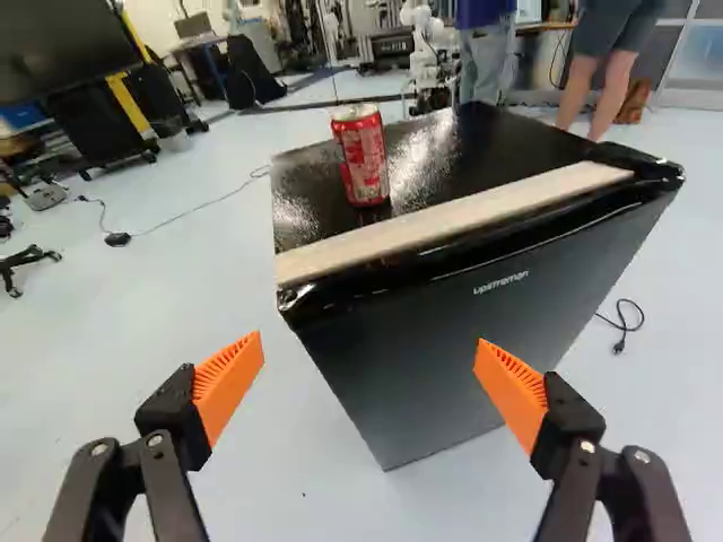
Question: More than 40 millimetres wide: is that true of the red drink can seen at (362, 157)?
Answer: Yes.

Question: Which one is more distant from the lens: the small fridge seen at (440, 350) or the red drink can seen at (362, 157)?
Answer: The small fridge.

